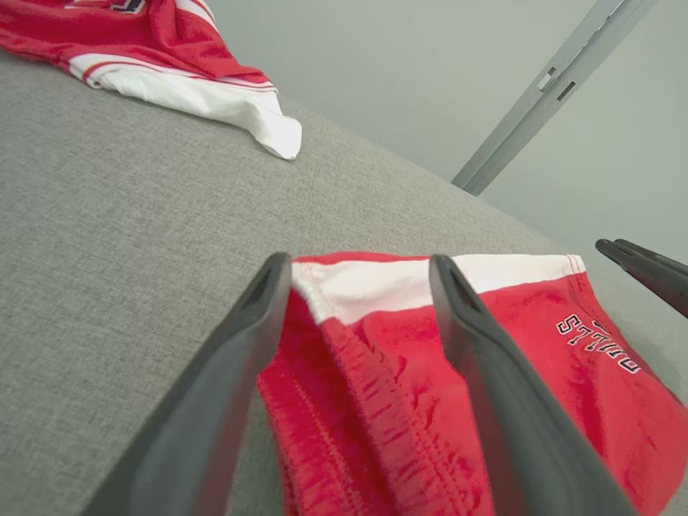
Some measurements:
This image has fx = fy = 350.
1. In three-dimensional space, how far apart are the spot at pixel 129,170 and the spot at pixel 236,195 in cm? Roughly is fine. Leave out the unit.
6
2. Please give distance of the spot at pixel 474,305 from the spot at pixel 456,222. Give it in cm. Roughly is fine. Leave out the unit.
24
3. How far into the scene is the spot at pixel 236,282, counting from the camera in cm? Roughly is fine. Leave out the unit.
17
